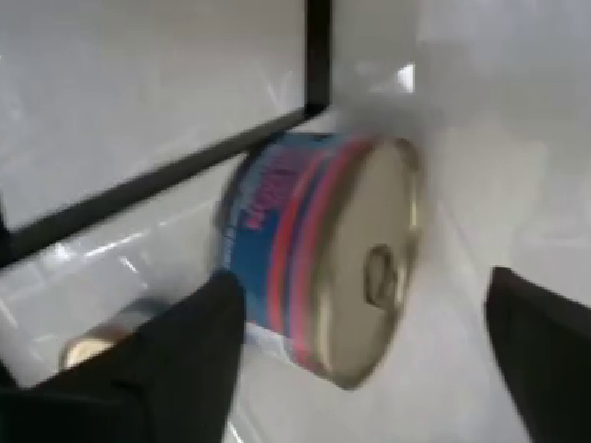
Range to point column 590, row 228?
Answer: About 17.1 cm
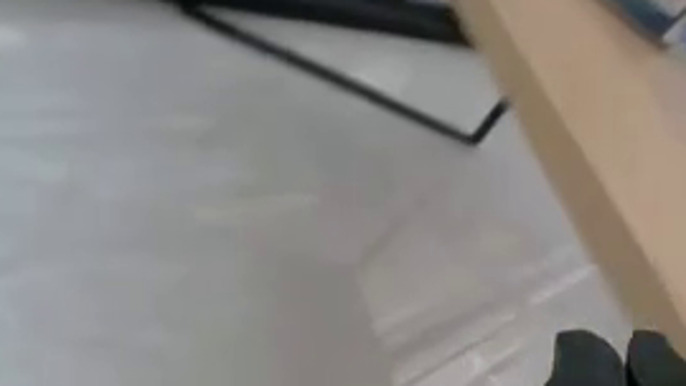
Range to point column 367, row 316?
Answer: About 38.8 cm
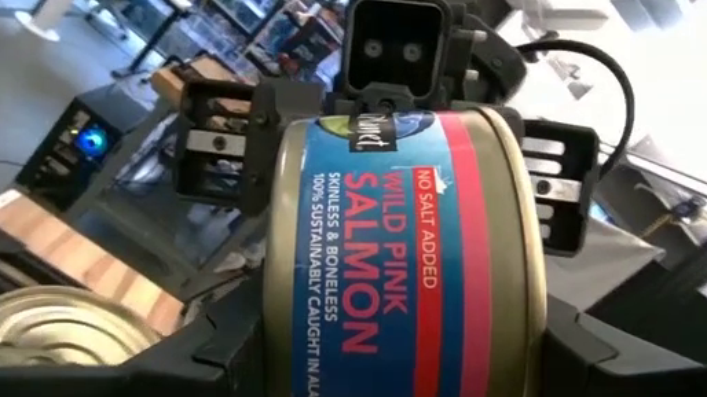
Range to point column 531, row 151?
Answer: About 21.2 cm
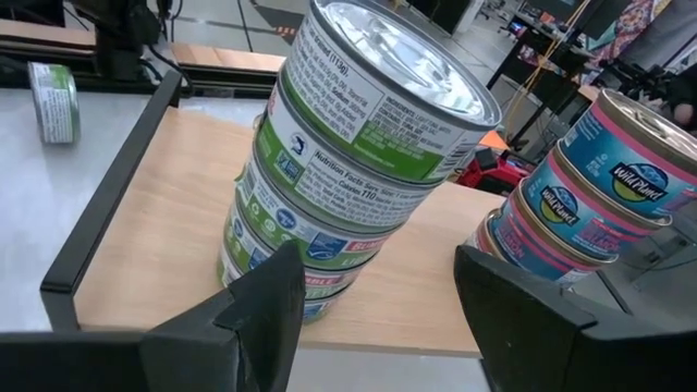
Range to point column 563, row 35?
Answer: About 255.6 cm
